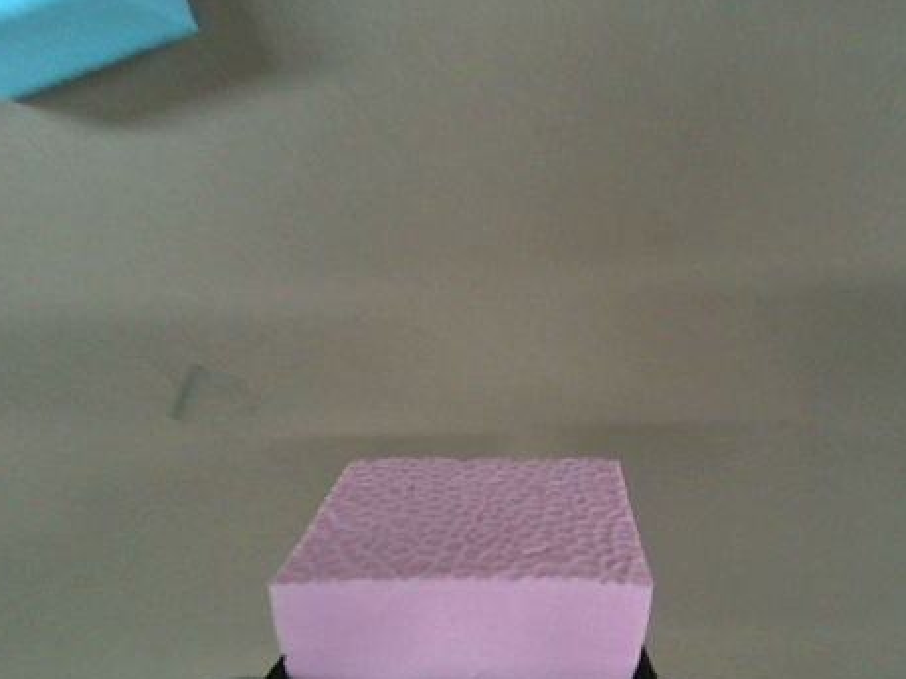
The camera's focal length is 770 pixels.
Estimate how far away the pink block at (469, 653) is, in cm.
12.0
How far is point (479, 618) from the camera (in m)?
0.118
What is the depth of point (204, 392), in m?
0.243
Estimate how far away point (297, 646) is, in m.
0.119
